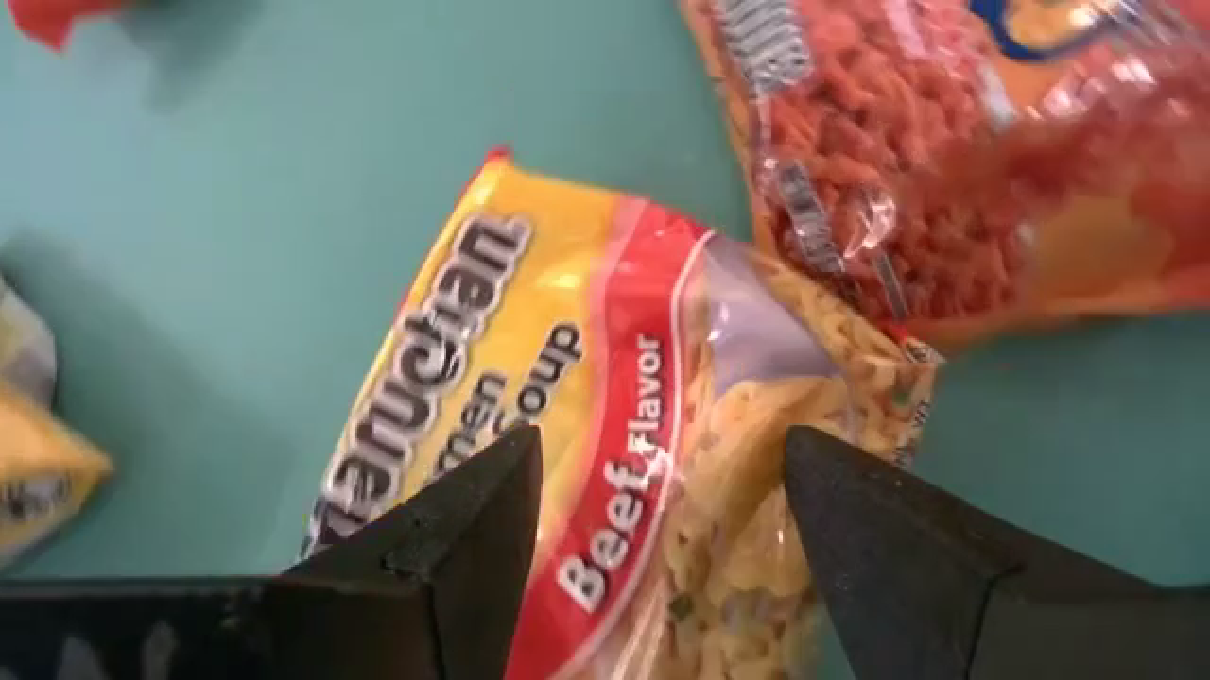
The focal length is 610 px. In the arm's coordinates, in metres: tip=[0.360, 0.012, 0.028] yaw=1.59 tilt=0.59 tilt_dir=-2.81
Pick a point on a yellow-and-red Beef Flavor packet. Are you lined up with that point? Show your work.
Yellow-and-red Beef Flavor packet: at (566, 378)
Where the gripper would land: (666, 453)
Error right in the image ~ -0.014 m
Error up in the image ~ 0.011 m
Image right, in the arm's axes = (cos(yaw), sin(yaw)) = (cos(1.59), sin(1.59)) = (-0.019, 1.000)
Image up, in the arm's axes = (-sin(yaw), cos(yaw)) = (-1.000, -0.019)
Move = error right * image right + error up * image up = -0.014 * (-0.019, 1.000) + 0.011 * (-1.000, -0.019) = (-0.011, -0.014) m
Target = tip + move = (0.360, 0.012) + (-0.011, -0.014) = (0.349, -0.002) m
Distance to move = sqrt((-0.011)**2 + (-0.014)**2) = 0.018 m
Lined up (within 0.02 m)? 0.018 < 0.02, so yes
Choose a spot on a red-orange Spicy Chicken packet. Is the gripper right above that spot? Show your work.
Red-orange Spicy Chicken packet: at (946, 170)
Where the gripper would land: (666, 453)
Error right in the image ~ 0.048 m
Error up in the image ~ 0.044 m
Image right, in the arm's axes = (cos(yaw), sin(yaw)) = (cos(1.59), sin(1.59)) = (-0.019, 1.000)
Image up, in the arm's axes = (-sin(yaw), cos(yaw)) = (-1.000, -0.019)
Move = error right * image right + error up * image up = 0.048 * (-0.019, 1.000) + 0.044 * (-1.000, -0.019) = (-0.045, 0.047) m
Target = tip + move = (0.360, 0.012) + (-0.045, 0.047) = (0.315, 0.059) m
Distance to move = sqrt((-0.045)**2 + 0.047**2) = 0.065 m
Lined up (within 0.02 m)? 0.065 >= 0.02, so no
